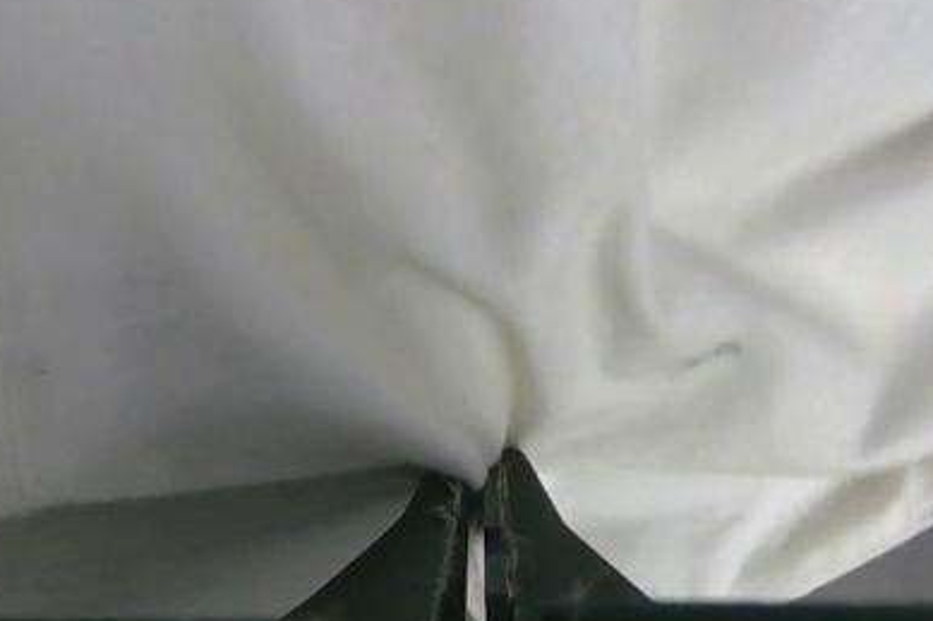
To line the gripper up with the large cream-white cloth t-shirt at (759, 145), it needs to move 4.3 cm to the right.
For the fingertips to be even with the large cream-white cloth t-shirt at (759, 145), the arm must advance 3.6 cm.
